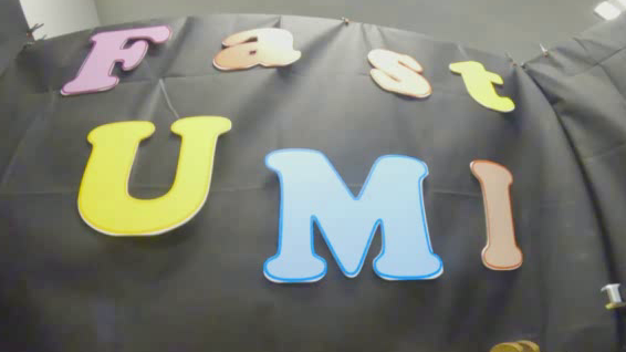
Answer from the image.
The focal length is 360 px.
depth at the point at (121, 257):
63.4 cm.
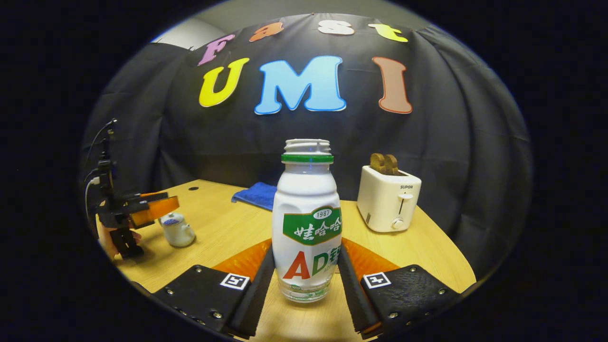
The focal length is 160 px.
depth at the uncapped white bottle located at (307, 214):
9.3 cm.
